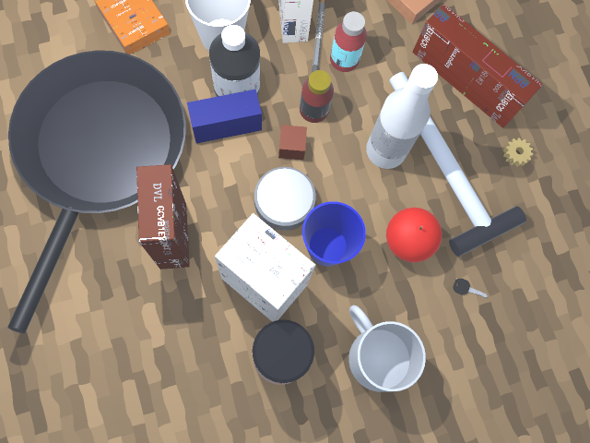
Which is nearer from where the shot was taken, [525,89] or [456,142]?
[525,89]

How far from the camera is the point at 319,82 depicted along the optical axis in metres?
0.889

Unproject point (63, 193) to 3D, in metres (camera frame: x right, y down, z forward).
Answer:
(-0.322, -0.039, 0.917)

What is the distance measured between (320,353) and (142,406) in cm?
24.3

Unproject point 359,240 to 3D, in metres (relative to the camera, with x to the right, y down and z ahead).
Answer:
(0.085, 0.025, 0.860)

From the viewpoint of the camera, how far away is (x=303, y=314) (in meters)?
0.901

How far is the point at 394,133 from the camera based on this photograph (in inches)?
33.15

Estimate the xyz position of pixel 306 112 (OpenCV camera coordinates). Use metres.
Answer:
(0.017, -0.157, 0.948)

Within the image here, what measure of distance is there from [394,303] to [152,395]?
0.346m

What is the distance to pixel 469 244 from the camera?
0.913m

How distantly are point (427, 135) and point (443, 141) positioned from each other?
25 mm

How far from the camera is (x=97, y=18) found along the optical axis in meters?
0.998

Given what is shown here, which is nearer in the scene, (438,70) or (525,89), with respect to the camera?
(525,89)

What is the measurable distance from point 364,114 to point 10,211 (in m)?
0.523

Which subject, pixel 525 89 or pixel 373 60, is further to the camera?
pixel 373 60

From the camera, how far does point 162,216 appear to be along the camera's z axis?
753 millimetres

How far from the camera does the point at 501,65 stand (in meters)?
0.917

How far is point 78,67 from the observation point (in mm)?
945

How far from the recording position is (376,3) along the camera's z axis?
103.1 centimetres

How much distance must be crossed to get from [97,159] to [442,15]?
529 millimetres

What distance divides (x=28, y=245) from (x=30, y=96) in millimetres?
208
